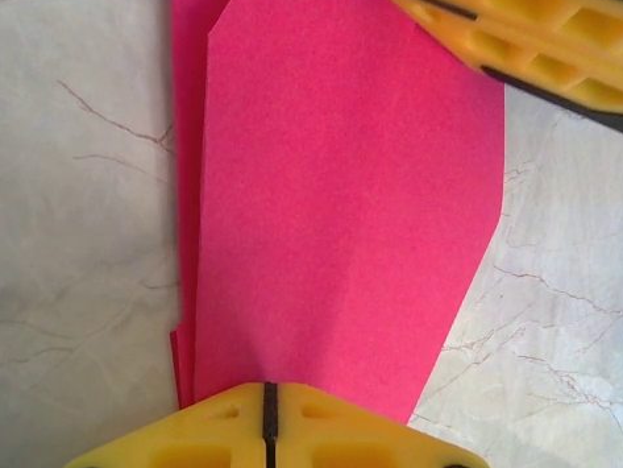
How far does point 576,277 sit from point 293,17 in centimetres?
14.0

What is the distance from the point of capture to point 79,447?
74 millimetres

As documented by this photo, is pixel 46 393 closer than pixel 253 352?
Yes

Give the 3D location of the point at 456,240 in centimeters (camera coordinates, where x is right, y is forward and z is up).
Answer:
(3.5, 13.0, -0.2)

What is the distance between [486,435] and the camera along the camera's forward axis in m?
0.154

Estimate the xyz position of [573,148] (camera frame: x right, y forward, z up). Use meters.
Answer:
(0.082, 0.169, 0.027)

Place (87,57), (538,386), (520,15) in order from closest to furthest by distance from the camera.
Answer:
1. (87,57)
2. (520,15)
3. (538,386)

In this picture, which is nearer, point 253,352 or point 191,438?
point 191,438

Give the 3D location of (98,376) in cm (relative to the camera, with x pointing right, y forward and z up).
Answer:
(-3.1, 7.4, -2.1)

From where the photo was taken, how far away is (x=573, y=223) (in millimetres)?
175

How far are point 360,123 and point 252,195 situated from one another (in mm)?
29

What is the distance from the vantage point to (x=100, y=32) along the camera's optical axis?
68mm

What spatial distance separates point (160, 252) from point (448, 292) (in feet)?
0.254

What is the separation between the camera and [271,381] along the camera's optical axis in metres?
0.095

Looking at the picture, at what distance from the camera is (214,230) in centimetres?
8.4

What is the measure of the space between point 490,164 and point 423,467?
0.295 ft

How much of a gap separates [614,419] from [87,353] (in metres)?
0.223

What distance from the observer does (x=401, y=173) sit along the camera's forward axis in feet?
0.369

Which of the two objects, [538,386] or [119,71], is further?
[538,386]

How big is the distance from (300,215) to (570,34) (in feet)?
0.177

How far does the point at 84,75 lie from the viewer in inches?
2.66

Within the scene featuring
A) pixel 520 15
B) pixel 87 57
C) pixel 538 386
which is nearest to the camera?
pixel 87 57

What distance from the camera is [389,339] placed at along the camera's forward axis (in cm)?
11.7
